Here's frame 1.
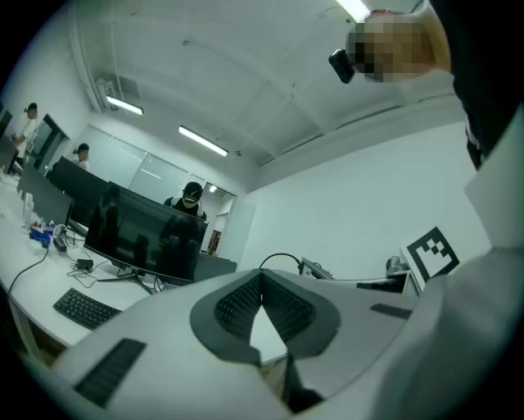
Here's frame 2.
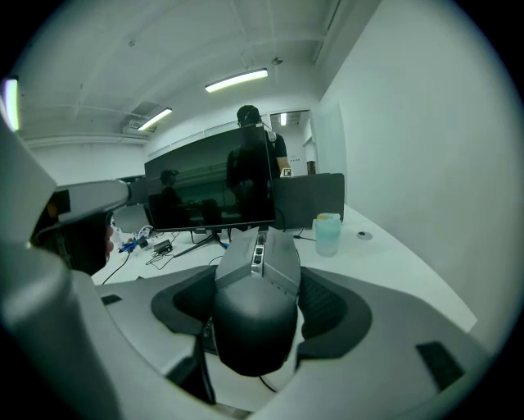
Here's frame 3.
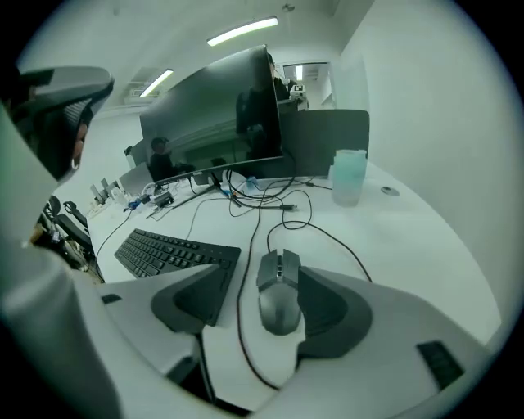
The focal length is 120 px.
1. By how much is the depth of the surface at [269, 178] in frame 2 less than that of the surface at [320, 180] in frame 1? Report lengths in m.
1.17 m
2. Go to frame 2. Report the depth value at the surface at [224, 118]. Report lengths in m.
~2.47 m
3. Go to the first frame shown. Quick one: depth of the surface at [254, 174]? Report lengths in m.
~3.70 m
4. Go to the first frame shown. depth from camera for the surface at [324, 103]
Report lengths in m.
~1.59 m
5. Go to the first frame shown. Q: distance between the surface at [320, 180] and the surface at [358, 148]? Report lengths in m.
~0.80 m
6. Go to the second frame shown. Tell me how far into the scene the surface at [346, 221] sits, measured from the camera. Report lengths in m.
~0.56 m
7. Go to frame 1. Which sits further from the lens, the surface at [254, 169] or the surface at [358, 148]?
the surface at [254, 169]
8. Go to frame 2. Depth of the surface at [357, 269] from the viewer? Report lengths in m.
~0.29 m
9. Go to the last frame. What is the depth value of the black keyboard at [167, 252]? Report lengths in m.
~0.21 m
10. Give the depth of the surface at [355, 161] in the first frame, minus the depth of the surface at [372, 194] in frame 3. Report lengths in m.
0.91 m
